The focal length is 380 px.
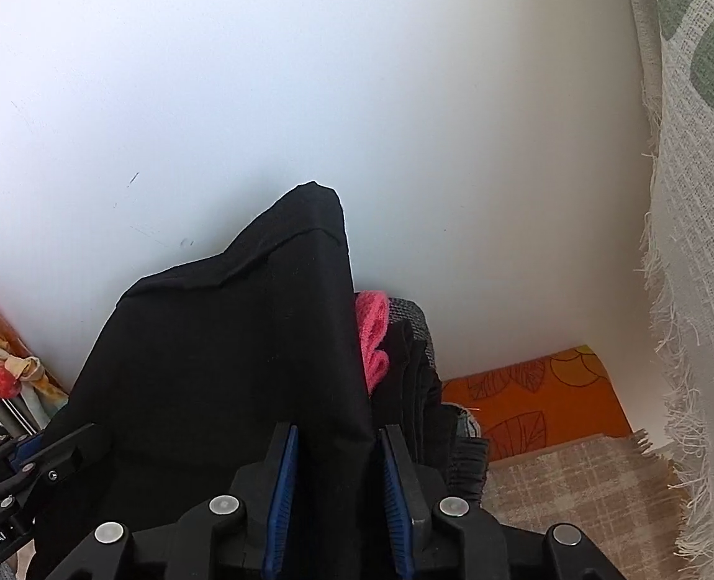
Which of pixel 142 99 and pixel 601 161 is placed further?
pixel 601 161

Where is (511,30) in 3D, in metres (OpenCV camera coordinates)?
(0.084, -0.142, 0.159)

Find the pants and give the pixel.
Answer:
[230, 375]

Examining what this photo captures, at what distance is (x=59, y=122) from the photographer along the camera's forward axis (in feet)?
0.563

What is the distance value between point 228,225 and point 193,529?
0.635 ft

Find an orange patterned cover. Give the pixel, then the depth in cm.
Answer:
(534,400), 27.2 cm

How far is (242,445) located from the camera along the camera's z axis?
0.450 ft

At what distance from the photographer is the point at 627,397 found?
29.1 cm

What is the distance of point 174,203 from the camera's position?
21.5 centimetres

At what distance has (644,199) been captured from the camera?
0.694 ft

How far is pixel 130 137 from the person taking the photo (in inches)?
7.37

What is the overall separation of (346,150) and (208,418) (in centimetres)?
15.4

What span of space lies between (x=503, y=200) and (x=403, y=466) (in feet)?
0.597

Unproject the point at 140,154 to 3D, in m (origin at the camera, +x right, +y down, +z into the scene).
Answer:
(-0.128, -0.085, 0.194)

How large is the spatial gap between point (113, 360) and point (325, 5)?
22.0cm

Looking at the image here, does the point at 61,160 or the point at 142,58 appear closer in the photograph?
the point at 142,58

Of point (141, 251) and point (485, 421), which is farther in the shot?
point (485, 421)

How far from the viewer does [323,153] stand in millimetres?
204

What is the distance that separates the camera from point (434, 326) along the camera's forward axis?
0.279 meters
